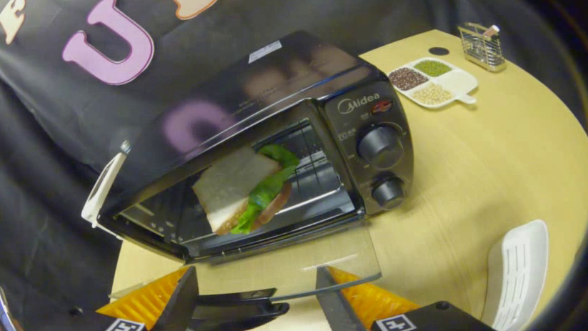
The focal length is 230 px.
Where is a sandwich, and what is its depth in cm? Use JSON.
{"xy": [243, 189], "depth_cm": 24.1}
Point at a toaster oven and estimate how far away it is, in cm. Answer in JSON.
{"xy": [303, 99], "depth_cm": 13.6}
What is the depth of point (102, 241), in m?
0.718
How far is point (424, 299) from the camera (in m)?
0.161
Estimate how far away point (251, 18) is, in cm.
44.2
